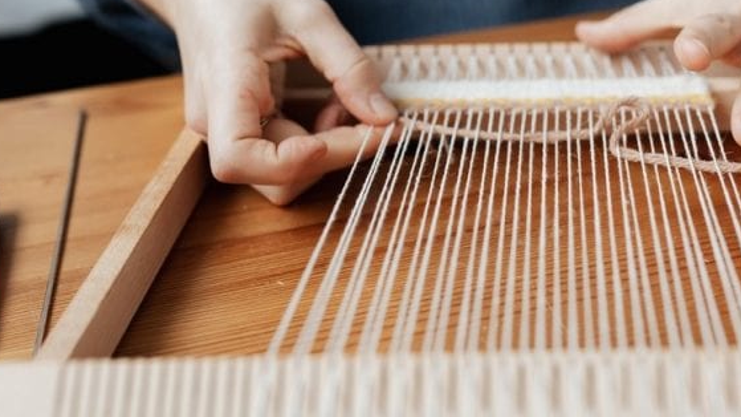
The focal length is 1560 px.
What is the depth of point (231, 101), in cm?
68.5
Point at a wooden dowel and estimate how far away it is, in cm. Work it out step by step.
Pixel: (60, 235)
Edge pixels: (36, 355), (84, 112)
Span in pixels = √((84 − 36)² + (355 − 112)²) = 248 px
Physical span ≈ 10.7 cm
Depth = focal length × physical span ÷ span in pixels = 1560 × 10.7 ÷ 248 = 67.3 cm
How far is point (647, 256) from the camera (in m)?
0.639
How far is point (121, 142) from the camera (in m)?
0.793
